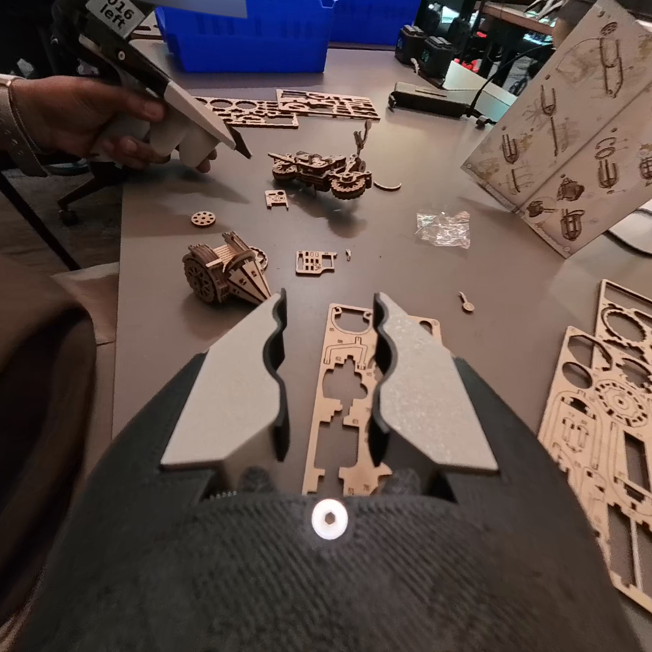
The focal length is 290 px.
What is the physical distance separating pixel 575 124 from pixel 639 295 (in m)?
0.184

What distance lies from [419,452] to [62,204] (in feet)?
5.529

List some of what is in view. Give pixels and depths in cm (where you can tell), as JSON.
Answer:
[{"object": "narrow cut-out wooden sheet", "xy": [337, 405], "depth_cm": 18.7}, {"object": "clear plastic bag", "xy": [442, 229]}, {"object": "instruction booklet", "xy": [584, 134], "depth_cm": 28.8}, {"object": "smaller wooden sidecar-like assembly", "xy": [225, 272], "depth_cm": 20.7}]

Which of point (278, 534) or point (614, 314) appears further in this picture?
point (614, 314)

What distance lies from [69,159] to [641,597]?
56.0 centimetres

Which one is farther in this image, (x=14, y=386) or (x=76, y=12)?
(x=76, y=12)

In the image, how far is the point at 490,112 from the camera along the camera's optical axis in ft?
1.785

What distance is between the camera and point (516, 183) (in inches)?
12.99

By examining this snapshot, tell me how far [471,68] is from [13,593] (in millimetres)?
3248

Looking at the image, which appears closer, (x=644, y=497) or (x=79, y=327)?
(x=644, y=497)

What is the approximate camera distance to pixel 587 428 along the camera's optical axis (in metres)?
0.192

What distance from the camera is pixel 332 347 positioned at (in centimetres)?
21.2

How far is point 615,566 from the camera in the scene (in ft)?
0.500

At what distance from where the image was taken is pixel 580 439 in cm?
18.7

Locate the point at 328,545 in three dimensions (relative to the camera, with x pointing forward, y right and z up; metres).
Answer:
(0.048, 0.001, -0.035)

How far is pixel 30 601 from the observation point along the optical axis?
0.181m

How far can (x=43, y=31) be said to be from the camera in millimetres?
764

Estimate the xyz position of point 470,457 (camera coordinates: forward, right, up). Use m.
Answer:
(0.064, 0.032, -0.029)
